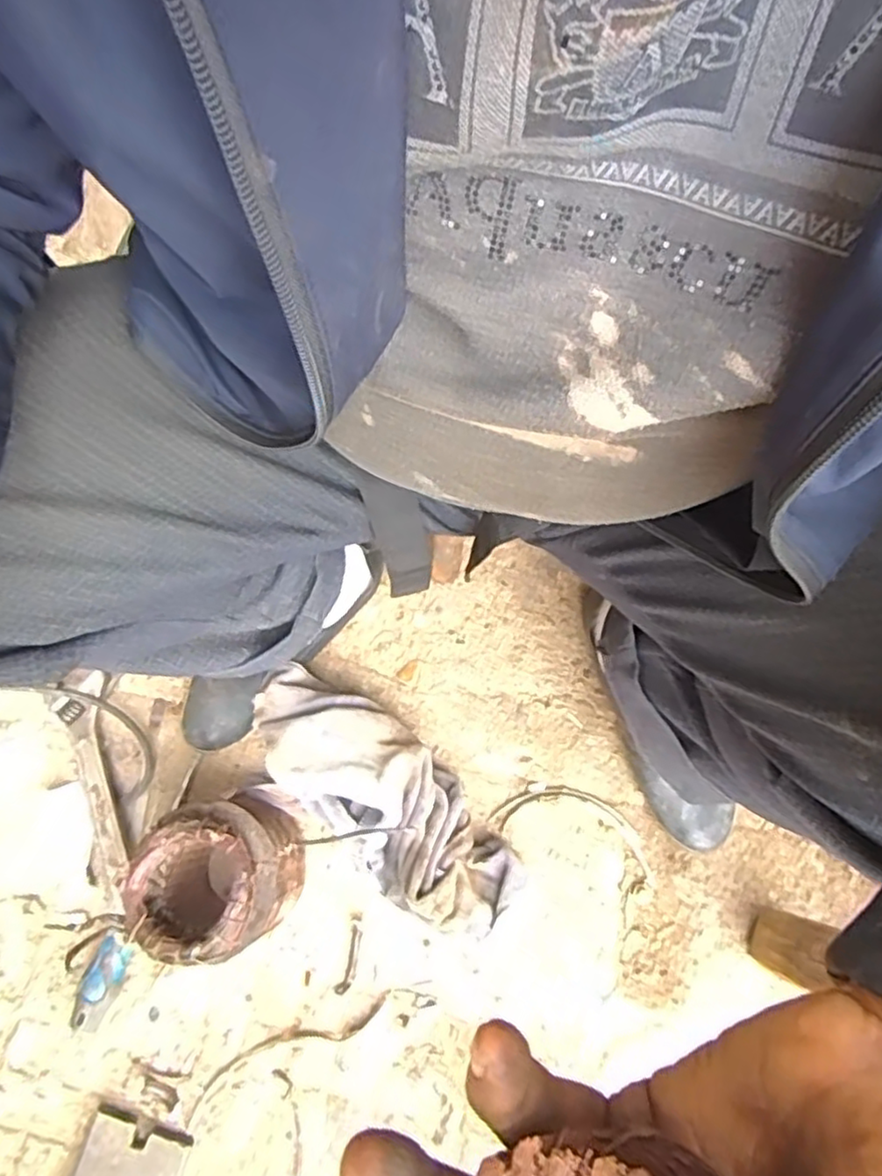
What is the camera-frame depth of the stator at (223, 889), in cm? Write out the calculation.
Edges: (120, 882), (304, 882)
Real size across the line of sight ~ 15.9 cm
Size in the image = 304 - 120 = 184 px
Focal length ~ 670 px
Distance from the camera = focal length * real size / size in the image = 670 * 15.9 / 184 = 57.9 cm
